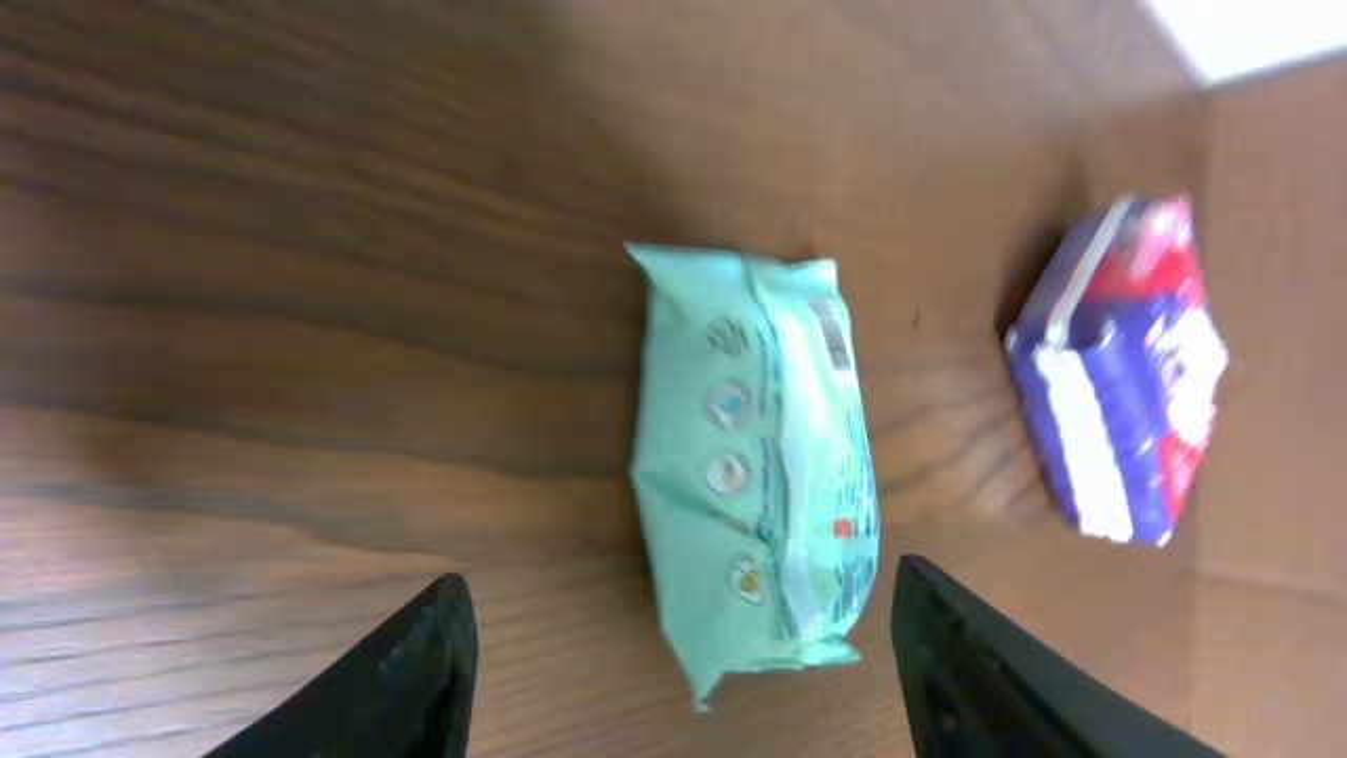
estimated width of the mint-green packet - 70 mm
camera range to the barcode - 196 mm
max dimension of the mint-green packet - 112 mm
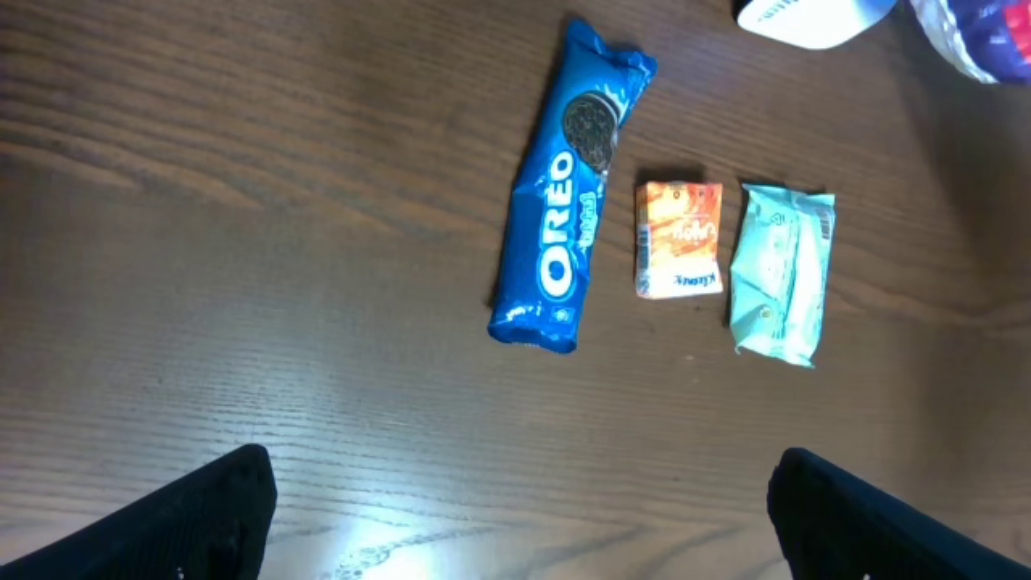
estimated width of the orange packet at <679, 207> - 51 mm
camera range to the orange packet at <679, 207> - 330 mm
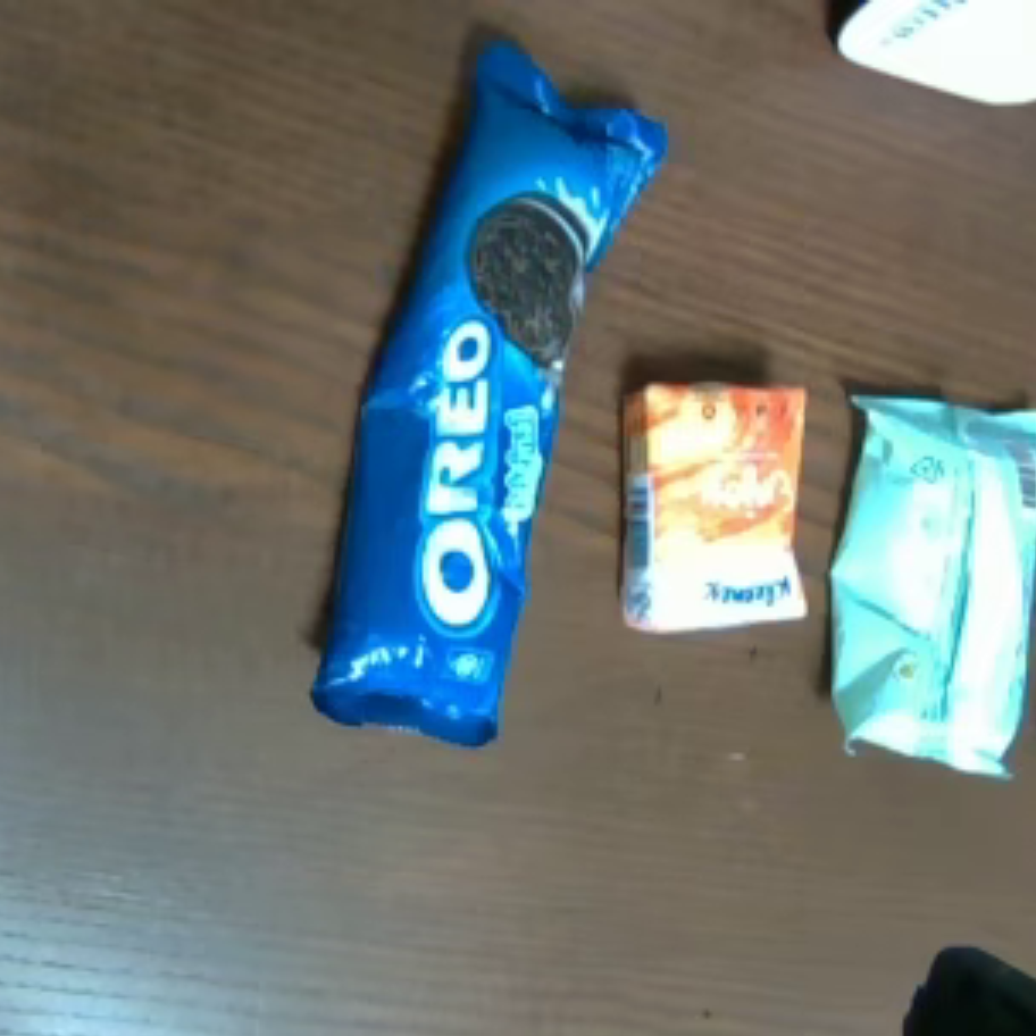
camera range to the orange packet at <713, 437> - 330 mm
